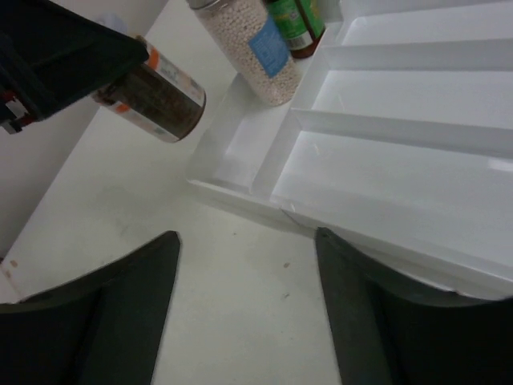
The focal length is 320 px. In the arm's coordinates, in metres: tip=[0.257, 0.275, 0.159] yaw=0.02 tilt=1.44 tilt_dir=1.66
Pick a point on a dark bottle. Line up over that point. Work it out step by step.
Dark bottle: pixel (298, 20)
Spot straight below the gripper: (337, 297)
Offset right in the picture: about 0.019 m (as if seen from straight overhead; perspective puts the point's pixel left of the landing spot)
Offset up in the picture: about 0.279 m
Picture right, in the arm's axes = (cos(yaw), sin(yaw)) = (cos(0.02), sin(0.02)) = (1.000, 0.020)
Picture up, in the arm's axes = (-sin(yaw), cos(yaw)) = (-0.020, 1.000)
Move = offset right * picture right + offset up * picture up = 0.019 * (1.000, 0.020) + 0.279 * (-0.020, 1.000) = (0.013, 0.279) m
Goal = tip + move = (0.257, 0.275) + (0.013, 0.279) = (0.270, 0.554) m
Length of the move = sqrt(0.013^2 + 0.279^2) = 0.279 m
Lined up before moving (within 0.02 m)? 0.279 >= 0.02, so no
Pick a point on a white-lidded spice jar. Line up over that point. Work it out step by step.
White-lidded spice jar: pixel (241, 26)
Spot straight below the gripper: (337, 297)
Offset right in the picture: about -0.020 m
Offset up in the picture: about 0.220 m
Picture right, in the arm's axes = (cos(yaw), sin(yaw)) = (cos(0.02), sin(0.02)) = (1.000, 0.020)
Picture up, in the arm's axes = (-sin(yaw), cos(yaw)) = (-0.020, 1.000)
Move = offset right * picture right + offset up * picture up = -0.020 * (1.000, 0.020) + 0.220 * (-0.020, 1.000) = (-0.024, 0.220) m
Goal = tip + move = (0.257, 0.275) + (-0.024, 0.220) = (0.233, 0.495) m
Length of the move = sqrt((-0.024)^2 + 0.220^2) = 0.221 m
Lined up before moving (within 0.02 m)? 0.221 >= 0.02, so no
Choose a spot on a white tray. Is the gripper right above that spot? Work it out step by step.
White tray: pixel (387, 151)
Spot straight below the gripper: (337, 297)
Offset right in the picture: about 0.065 m
Offset up in the picture: about 0.117 m
Picture right, in the arm's axes = (cos(yaw), sin(yaw)) = (cos(0.02), sin(0.02)) = (1.000, 0.020)
Picture up, in the arm's axes = (-sin(yaw), cos(yaw)) = (-0.020, 1.000)
Move = offset right * picture right + offset up * picture up = 0.065 * (1.000, 0.020) + 0.117 * (-0.020, 1.000) = (0.063, 0.118) m
Goal = tip + move = (0.257, 0.275) + (0.063, 0.118) = (0.320, 0.393) m
Length of the move = sqrt(0.063^2 + 0.118^2) = 0.134 m
Lined up (within 0.02 m)? 0.134 >= 0.02, so no
